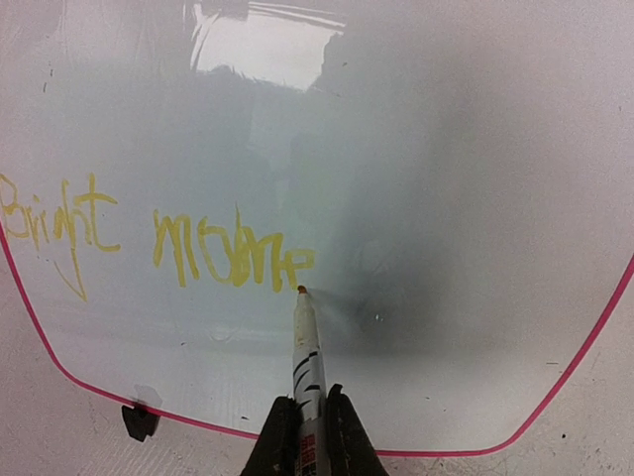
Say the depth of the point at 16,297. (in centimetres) 27.5 centimetres
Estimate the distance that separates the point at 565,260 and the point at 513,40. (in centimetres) 9.7 centimetres
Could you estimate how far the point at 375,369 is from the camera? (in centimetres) 16.5 centimetres
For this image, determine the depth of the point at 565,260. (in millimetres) 124 millimetres
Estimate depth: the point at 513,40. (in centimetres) 8.7 centimetres
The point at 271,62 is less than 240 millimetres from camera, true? Yes
